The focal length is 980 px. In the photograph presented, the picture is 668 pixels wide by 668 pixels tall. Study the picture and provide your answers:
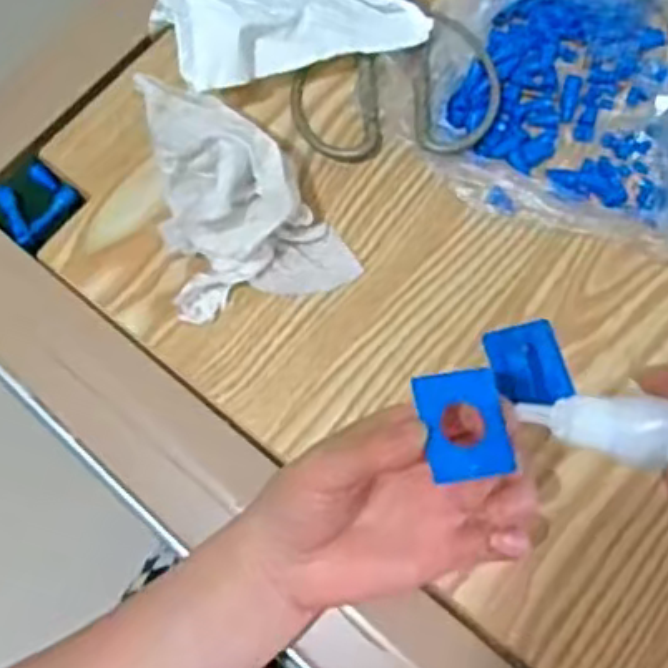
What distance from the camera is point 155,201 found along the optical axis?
51.0 centimetres

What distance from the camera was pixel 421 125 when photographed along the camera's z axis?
523 millimetres

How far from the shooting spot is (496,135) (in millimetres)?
520

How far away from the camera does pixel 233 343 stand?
48.9 cm

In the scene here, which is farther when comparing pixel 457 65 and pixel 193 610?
pixel 457 65

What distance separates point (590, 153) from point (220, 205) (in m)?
0.206

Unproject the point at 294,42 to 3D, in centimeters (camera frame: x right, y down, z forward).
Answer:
(-2.1, -15.5, 51.7)

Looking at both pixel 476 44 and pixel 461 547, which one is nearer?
pixel 461 547

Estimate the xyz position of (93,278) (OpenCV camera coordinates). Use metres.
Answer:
(-0.123, -0.029, 0.501)

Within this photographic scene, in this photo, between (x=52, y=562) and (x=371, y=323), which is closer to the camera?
(x=371, y=323)

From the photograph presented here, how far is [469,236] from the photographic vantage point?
504mm

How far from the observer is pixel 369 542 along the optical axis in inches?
16.66

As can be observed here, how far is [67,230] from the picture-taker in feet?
1.680

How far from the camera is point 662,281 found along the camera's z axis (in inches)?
19.65

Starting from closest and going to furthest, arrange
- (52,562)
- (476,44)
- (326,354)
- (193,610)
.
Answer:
(193,610) < (326,354) < (476,44) < (52,562)

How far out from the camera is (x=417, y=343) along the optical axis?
1.598 feet

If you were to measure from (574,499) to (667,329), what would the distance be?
0.326ft

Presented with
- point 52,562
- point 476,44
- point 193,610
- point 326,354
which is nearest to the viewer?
point 193,610

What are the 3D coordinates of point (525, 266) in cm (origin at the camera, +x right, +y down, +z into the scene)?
(9.7, -3.4, 50.1)

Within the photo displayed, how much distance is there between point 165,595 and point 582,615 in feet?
0.604

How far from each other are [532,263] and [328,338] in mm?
111

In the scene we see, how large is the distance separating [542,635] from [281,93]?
305mm

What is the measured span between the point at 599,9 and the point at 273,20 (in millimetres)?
175
